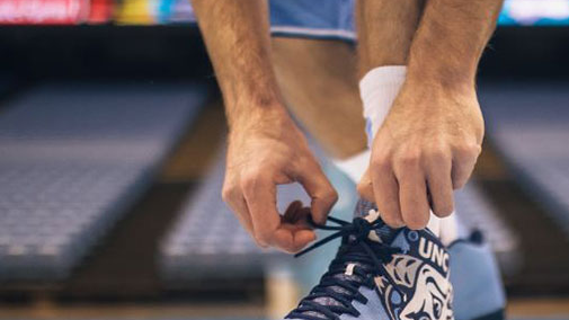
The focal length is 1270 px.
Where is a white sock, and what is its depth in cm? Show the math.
Location: (375, 117)
Edges: (364, 77), (445, 243)
Size in pixels = sqrt((445 - 364)**2 + (243 - 77)**2) = 185 px
Actual size ~ 18.4 cm
Distance from the camera = focal length * actual size / size in pixels = 1270 * 18.4 / 185 = 126.3 cm
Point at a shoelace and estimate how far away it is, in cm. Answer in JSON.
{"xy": [337, 276], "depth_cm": 120.9}
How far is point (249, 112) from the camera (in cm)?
123.1
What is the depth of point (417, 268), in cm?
123.4
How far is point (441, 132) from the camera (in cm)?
109.4
